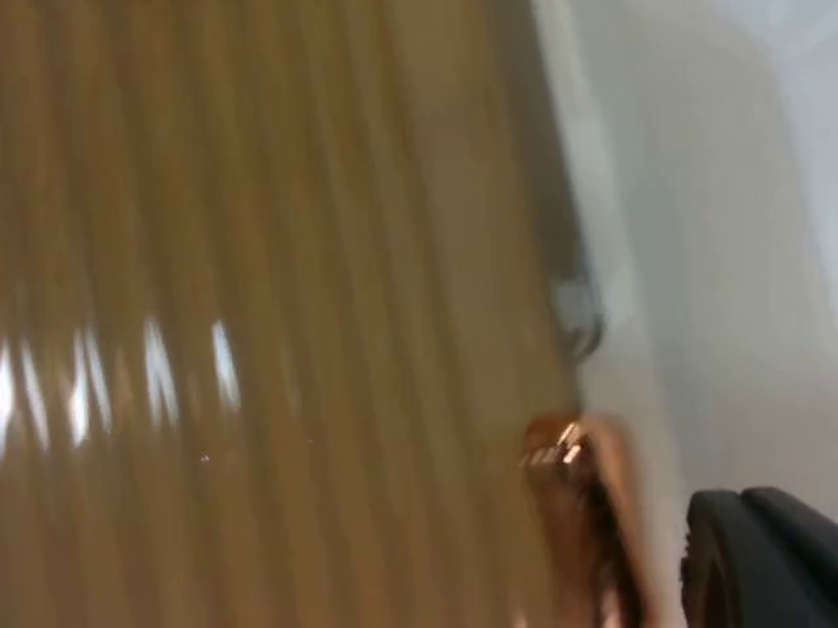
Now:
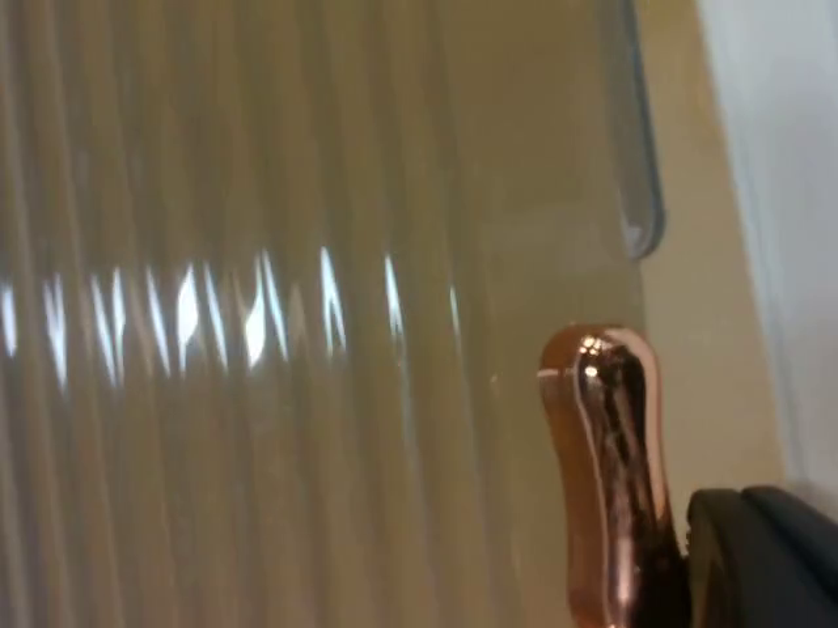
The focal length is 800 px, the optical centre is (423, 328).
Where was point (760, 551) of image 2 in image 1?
on the gripper
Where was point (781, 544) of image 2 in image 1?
on the gripper
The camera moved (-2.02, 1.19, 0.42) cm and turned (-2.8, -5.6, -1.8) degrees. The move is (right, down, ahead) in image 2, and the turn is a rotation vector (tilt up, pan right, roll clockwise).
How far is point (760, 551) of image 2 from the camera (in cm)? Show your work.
In image 1: it moves with the camera, so can't triangulate
Estimated depth: about 12.0 cm
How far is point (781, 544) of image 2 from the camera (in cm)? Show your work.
In image 1: it moves with the camera, so can't triangulate
Estimated depth: about 12.1 cm
